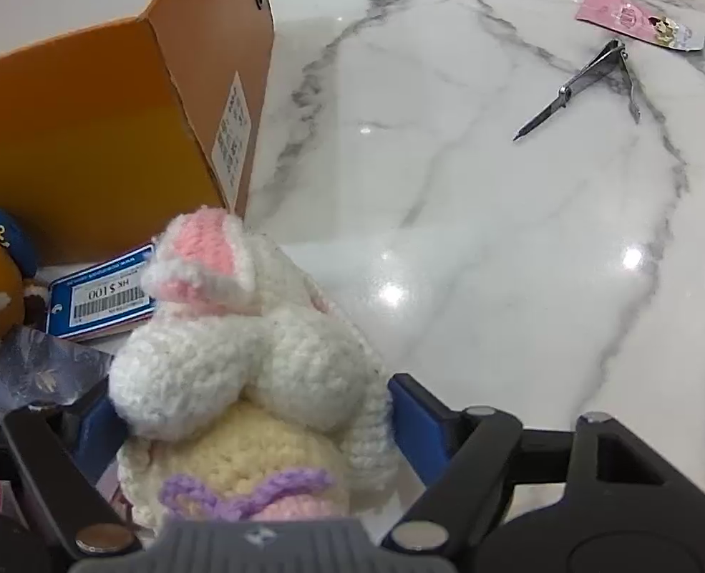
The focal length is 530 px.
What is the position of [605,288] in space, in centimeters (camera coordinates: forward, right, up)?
(20.4, 10.5, -0.2)

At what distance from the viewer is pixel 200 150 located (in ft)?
0.621

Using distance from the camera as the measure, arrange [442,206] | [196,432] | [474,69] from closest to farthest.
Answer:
[196,432] < [442,206] < [474,69]

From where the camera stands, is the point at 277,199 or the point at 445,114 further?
the point at 445,114

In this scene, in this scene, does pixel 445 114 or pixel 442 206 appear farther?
pixel 445 114

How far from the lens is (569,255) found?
8.49 inches

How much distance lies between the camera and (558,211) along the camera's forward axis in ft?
0.754

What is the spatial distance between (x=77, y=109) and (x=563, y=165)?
0.716 ft

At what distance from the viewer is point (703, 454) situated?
6.22 inches

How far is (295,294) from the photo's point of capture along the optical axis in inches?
5.30

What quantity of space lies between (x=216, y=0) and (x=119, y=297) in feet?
0.468

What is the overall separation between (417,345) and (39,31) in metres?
0.369

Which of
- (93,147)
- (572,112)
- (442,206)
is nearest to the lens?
(93,147)

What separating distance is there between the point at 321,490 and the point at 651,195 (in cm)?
21.4

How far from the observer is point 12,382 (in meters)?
0.175

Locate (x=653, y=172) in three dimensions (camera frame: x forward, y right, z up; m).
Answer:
(0.238, 0.156, 0.054)

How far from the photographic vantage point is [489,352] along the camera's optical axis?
19.4cm

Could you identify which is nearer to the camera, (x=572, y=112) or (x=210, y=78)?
(x=210, y=78)

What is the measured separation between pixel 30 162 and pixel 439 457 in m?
0.189

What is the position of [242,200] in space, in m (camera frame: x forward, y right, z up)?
(0.240, -0.050, 0.040)

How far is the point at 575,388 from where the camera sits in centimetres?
18.1

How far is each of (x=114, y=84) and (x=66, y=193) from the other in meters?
0.064

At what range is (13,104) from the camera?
16.2cm
